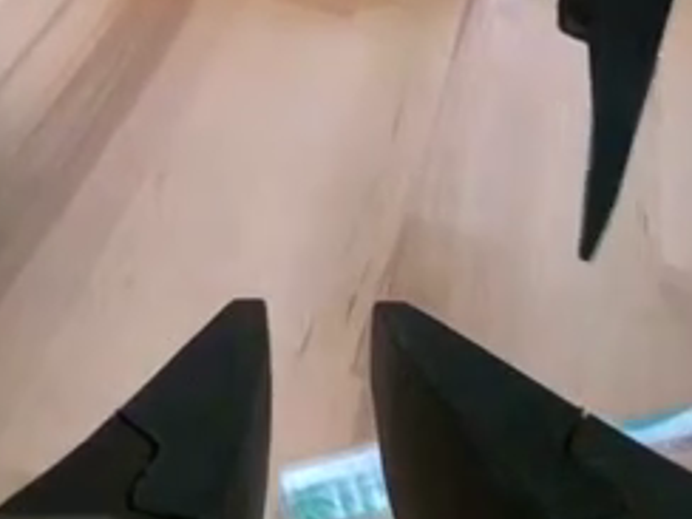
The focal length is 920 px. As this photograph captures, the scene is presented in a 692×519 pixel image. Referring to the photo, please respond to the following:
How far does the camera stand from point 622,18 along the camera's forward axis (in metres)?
0.232

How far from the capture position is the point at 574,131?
1.277 ft

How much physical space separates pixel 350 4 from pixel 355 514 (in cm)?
24.6

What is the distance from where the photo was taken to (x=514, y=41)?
42.2cm

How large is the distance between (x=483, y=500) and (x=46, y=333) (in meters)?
0.224

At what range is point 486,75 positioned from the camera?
1.320 feet

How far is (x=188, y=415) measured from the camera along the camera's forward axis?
0.076m

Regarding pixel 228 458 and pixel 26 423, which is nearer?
pixel 228 458

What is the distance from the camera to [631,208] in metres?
0.367

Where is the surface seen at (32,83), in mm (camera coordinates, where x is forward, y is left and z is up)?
(338, 121, 67)

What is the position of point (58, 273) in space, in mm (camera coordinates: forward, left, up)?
(287, 92, -5)

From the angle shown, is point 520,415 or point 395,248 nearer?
point 520,415

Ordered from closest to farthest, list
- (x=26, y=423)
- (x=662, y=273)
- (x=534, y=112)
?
1. (x=26, y=423)
2. (x=662, y=273)
3. (x=534, y=112)

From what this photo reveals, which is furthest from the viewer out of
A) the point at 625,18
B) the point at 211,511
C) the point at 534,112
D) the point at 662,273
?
the point at 534,112

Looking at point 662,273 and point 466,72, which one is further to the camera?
point 466,72

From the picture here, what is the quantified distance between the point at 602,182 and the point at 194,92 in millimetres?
176

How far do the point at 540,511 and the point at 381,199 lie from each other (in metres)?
0.279

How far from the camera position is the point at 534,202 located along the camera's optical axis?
14.08 inches

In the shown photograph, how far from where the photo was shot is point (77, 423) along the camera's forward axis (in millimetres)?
258

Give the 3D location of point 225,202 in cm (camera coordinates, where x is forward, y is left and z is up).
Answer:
(32.3, 4.3, 2.0)

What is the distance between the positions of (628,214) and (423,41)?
0.116 meters

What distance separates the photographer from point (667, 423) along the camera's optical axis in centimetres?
30.1

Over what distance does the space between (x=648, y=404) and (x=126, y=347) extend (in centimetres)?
16.6
